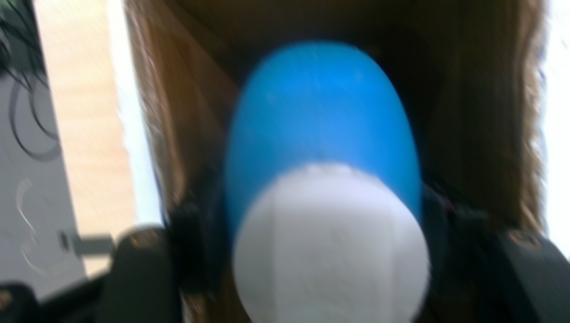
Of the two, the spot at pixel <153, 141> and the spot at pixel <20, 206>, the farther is the spot at pixel <20, 206>.
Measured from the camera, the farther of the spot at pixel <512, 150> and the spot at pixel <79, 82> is the spot at pixel <79, 82>.
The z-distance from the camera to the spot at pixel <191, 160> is 8cm.
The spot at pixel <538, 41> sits 7cm from the camera.
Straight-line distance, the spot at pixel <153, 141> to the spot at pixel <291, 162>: 4cm.
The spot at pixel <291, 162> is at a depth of 7cm.
